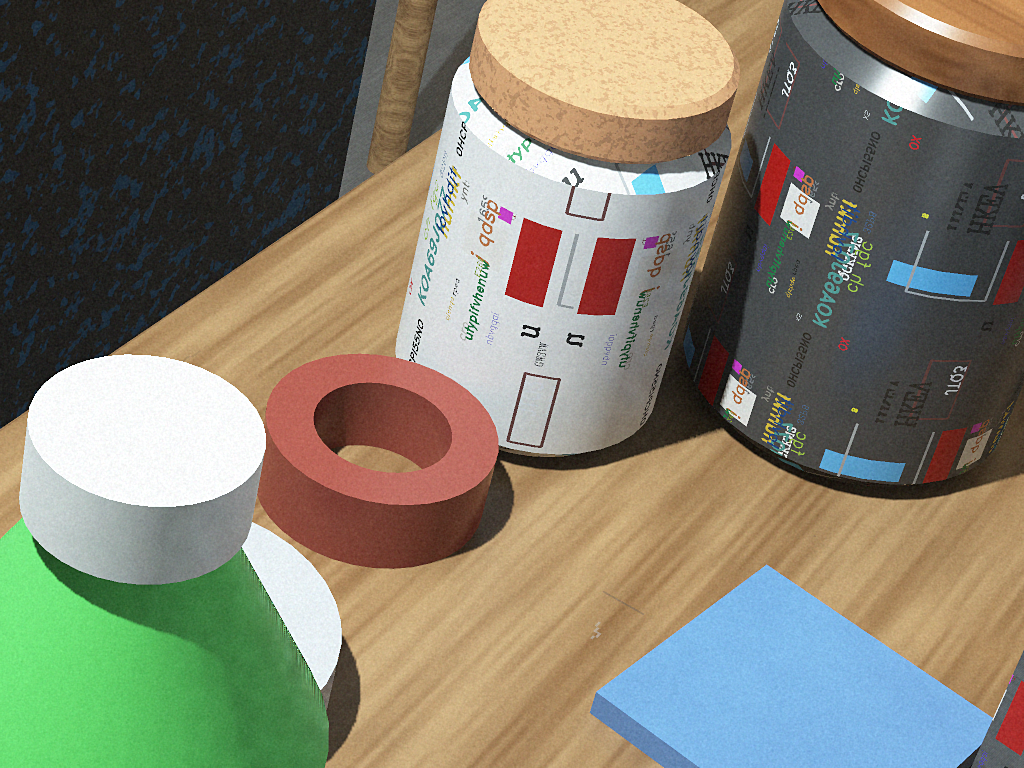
[request] i need the depth for point (x=443, y=78)
In mm, please.
[reply] 2053 millimeters.
[request] Report the depth value at the jar @ (x=569, y=214). In mm, please.
[reply] 553 millimeters.
[request] Depth to the tile @ (x=786, y=692), please. In mm, please.
[reply] 545 millimeters.
[request] What's the depth of point (x=645, y=699) in this frame, in mm?
[reply] 534 millimeters.
[request] How far off is the tile @ (x=786, y=692) from point (x=415, y=211), in mm?
[reply] 193 millimeters.
[request] For my depth test, please say which of point (x=145, y=373) and point (x=787, y=715) is the farther object.
[reply] Point (x=787, y=715).
[request] is the camera less than 1300 millimeters away from point (x=501, y=389)
[reply] Yep.
